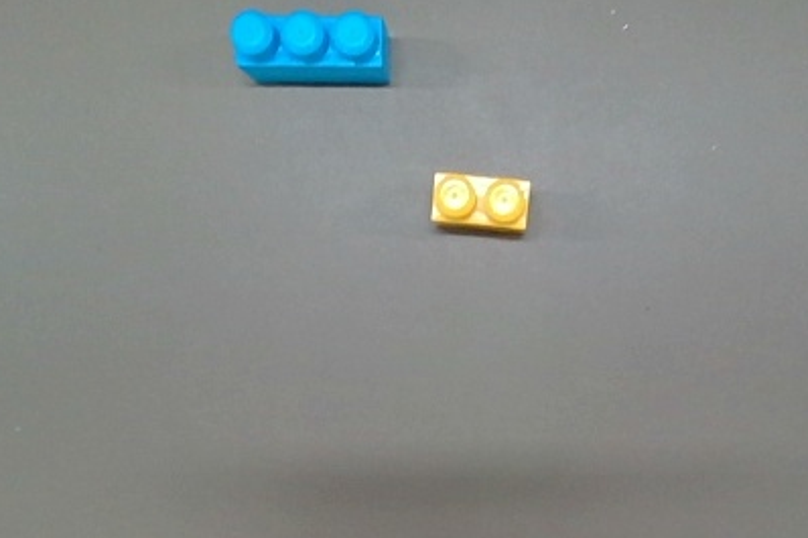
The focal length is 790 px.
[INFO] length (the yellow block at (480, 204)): 6.0 centimetres
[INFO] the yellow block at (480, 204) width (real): 3.3 centimetres
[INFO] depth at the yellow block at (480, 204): 50.3 centimetres
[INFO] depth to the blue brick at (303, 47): 48.3 centimetres
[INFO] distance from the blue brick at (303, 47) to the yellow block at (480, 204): 14.4 centimetres
